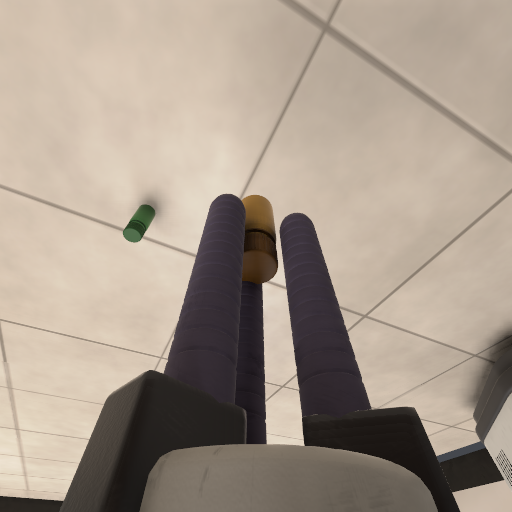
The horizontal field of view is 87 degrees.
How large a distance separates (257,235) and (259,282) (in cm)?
2.2

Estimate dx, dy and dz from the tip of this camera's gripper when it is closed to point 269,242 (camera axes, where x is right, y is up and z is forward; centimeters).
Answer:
(0.6, -0.8, -1.7)

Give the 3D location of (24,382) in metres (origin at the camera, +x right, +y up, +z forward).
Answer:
(-0.553, -0.302, 0.638)

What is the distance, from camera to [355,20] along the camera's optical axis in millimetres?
233

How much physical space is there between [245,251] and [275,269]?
17mm

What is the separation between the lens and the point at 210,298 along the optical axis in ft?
0.235

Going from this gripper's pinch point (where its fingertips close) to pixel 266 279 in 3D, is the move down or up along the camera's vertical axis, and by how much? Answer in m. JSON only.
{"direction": "down", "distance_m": 0.025}

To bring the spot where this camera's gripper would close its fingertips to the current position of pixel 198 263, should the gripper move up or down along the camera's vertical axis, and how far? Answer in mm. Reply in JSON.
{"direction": "down", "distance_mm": 17}

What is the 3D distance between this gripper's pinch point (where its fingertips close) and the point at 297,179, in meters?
0.205

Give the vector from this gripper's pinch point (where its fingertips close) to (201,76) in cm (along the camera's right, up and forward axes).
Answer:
(-5.3, 15.9, 11.8)

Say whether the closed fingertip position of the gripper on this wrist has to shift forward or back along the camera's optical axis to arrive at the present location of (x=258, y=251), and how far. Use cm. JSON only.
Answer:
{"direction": "back", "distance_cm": 2.6}

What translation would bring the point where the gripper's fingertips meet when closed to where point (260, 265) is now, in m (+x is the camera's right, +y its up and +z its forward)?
(0.002, -0.019, -0.021)

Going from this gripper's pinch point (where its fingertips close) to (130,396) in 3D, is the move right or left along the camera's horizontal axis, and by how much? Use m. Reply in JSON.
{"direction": "left", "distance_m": 0.022}

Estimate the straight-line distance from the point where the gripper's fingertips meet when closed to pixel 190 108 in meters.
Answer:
0.204

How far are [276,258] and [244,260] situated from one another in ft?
0.048

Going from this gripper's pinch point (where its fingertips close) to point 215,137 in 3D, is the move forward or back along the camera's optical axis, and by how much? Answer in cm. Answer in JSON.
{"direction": "forward", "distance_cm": 15.3}

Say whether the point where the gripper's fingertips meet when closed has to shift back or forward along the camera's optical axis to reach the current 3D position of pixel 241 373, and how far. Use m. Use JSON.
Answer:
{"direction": "back", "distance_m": 0.049}

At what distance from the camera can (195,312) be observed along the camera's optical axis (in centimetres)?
6.8

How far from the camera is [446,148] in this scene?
0.301 metres

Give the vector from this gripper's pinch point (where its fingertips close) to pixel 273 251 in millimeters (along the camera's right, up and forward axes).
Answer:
(7, -12, -20)
